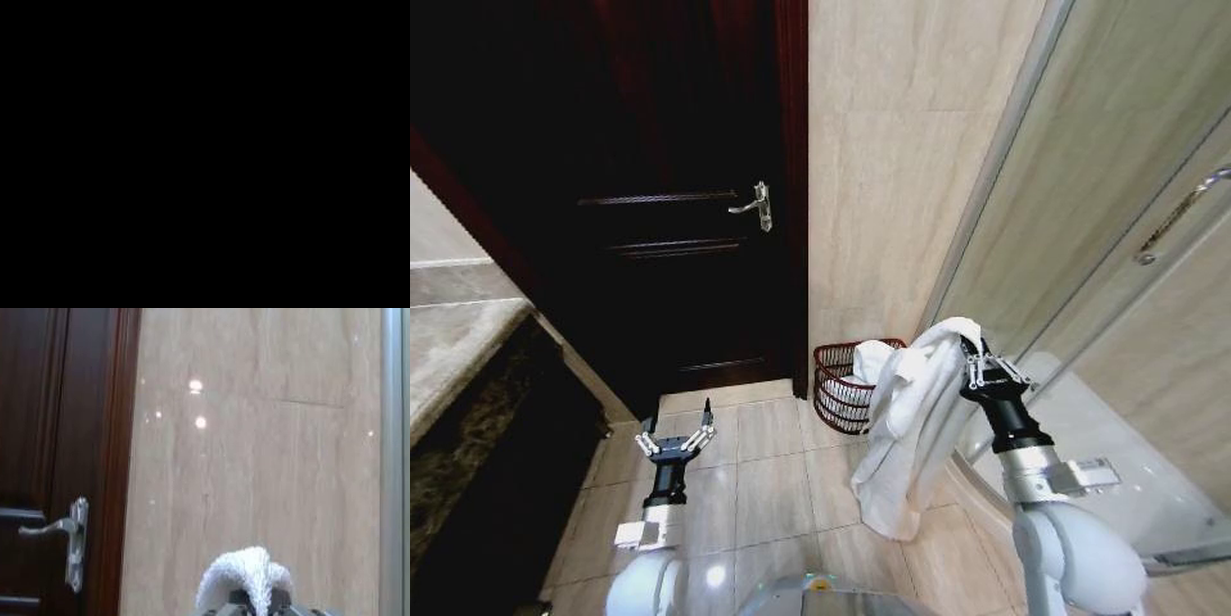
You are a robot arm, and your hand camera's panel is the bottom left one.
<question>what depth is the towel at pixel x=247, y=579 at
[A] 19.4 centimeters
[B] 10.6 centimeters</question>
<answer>A</answer>
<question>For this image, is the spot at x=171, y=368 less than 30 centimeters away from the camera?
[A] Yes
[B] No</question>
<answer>B</answer>
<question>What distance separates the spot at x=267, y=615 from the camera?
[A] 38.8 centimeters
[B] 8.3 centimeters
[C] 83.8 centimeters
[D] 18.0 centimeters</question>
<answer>D</answer>
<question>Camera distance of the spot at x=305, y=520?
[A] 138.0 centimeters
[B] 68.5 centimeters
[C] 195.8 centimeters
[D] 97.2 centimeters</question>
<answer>B</answer>
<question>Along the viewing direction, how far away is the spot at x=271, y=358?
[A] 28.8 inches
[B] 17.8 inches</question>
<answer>A</answer>
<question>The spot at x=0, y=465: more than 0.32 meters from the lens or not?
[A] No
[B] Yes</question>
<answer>B</answer>
